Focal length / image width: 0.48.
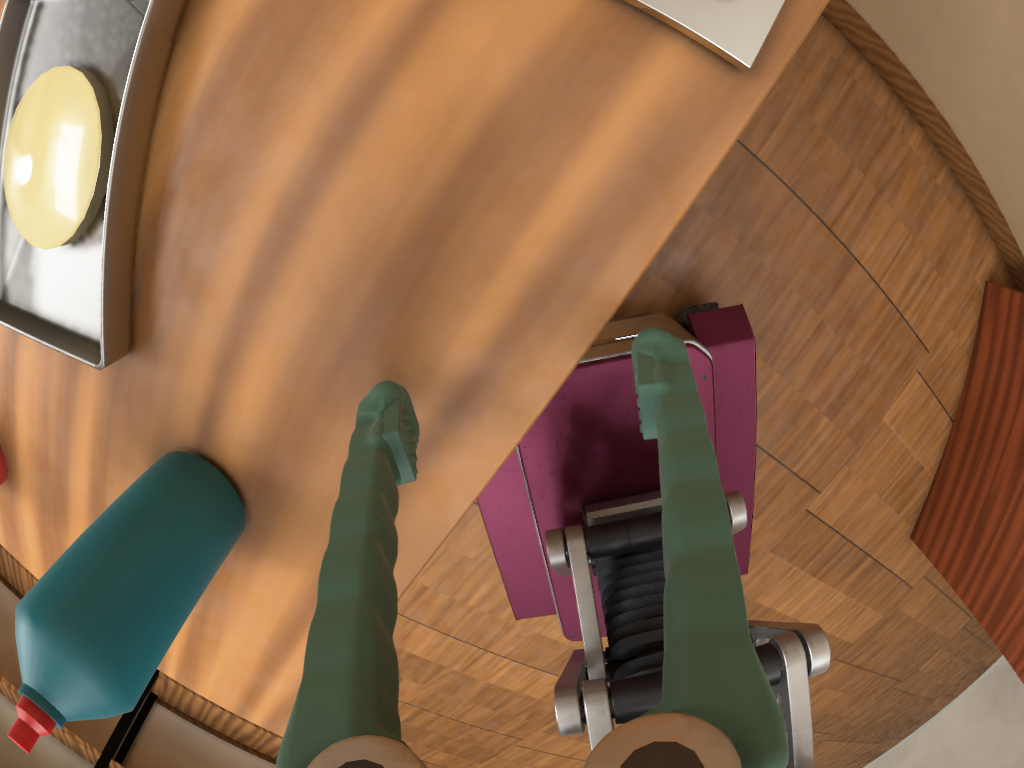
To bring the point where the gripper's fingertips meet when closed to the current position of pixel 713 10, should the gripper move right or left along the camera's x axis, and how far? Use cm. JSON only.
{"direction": "right", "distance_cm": 6.7}

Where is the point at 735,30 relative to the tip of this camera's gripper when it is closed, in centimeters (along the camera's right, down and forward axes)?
(7.5, -12.4, -4.6)

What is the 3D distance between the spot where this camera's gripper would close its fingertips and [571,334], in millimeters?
28

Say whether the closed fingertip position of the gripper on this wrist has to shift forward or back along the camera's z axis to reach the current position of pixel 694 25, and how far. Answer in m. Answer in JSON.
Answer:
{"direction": "back", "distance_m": 0.045}

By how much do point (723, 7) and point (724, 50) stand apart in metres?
0.018

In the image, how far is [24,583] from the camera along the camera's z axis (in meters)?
1.364

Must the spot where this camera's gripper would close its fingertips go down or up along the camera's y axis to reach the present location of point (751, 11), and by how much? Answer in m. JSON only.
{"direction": "up", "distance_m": 0.133}

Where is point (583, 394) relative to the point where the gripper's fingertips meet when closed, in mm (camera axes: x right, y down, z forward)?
(101, 14, 536)

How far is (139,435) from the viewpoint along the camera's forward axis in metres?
0.204

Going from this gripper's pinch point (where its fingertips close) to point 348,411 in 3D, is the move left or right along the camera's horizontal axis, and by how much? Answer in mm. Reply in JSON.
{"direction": "left", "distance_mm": 72}

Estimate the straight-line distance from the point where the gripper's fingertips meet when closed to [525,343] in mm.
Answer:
19

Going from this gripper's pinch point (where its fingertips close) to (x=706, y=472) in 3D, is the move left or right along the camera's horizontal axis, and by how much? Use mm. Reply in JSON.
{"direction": "right", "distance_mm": 36}

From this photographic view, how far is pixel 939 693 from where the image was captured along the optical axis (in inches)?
68.77

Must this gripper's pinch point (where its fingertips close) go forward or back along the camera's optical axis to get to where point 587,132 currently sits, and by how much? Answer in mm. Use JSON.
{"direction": "back", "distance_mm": 20}

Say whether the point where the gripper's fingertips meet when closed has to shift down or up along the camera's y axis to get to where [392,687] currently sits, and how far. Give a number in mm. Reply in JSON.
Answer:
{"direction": "down", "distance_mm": 50}

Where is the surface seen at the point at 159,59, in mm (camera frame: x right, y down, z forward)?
(-142, -131, 130)

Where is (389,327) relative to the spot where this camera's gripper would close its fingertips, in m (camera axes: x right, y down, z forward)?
(-0.050, -0.022, 0.008)

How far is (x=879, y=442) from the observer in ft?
3.416

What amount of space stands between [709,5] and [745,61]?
0.024m

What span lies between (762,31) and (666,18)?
0.036 m
